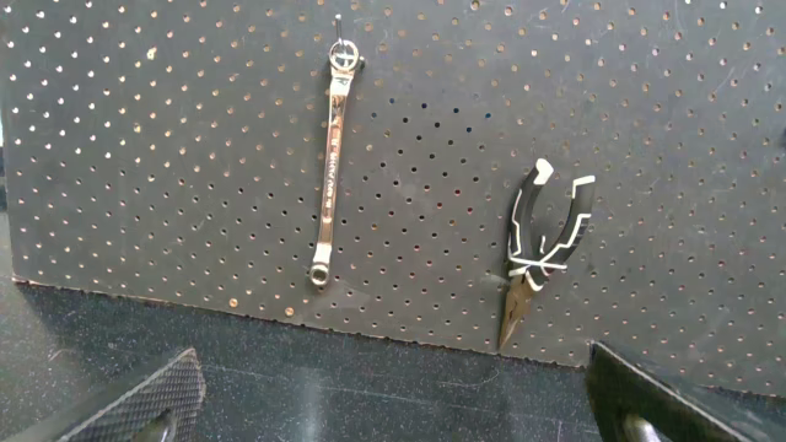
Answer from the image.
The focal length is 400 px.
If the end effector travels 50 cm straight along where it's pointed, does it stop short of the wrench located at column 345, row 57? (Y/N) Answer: N
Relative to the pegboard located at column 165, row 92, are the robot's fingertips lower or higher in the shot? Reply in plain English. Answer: The robot's fingertips are lower in the shot.
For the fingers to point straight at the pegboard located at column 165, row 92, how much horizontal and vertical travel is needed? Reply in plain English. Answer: Translate 19.6 cm left and 2.5 cm up.
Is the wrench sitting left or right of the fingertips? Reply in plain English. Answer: Hmm, left.
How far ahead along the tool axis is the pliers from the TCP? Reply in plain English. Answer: 21.4 cm or so.
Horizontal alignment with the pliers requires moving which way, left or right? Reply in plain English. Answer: That's right.
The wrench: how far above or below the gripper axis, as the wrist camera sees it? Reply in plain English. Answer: Just 5.1 cm up.
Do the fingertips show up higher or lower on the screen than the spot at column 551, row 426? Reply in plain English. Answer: The fingertips are higher in the camera image.
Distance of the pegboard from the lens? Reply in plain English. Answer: About 32.2 cm from the camera.
